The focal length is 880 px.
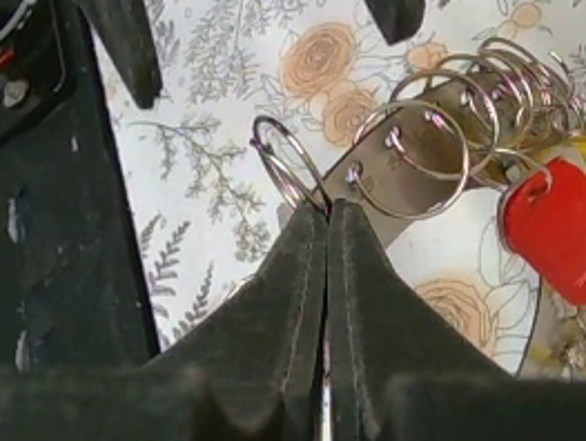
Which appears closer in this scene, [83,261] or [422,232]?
[422,232]

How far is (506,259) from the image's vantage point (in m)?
0.294

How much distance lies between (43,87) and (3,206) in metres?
0.073

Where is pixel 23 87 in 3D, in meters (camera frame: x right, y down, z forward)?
(-0.158, -0.078, 0.514)

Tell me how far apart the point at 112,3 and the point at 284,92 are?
25.6 cm

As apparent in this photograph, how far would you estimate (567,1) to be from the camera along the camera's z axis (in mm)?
322

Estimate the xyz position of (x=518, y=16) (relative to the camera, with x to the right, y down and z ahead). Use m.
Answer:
(0.088, -0.079, 0.332)

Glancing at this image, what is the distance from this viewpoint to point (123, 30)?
0.139 m

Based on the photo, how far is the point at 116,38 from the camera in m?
0.141

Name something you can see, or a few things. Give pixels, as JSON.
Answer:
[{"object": "keyring", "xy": [446, 123]}]

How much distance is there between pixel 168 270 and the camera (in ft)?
1.266

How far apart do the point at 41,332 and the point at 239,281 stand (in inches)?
4.52

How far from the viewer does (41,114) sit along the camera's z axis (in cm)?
50.2

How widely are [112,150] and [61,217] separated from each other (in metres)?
0.042

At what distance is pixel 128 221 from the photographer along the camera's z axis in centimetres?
41.9

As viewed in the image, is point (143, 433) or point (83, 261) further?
point (83, 261)

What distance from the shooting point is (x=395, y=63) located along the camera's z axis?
1.182 feet
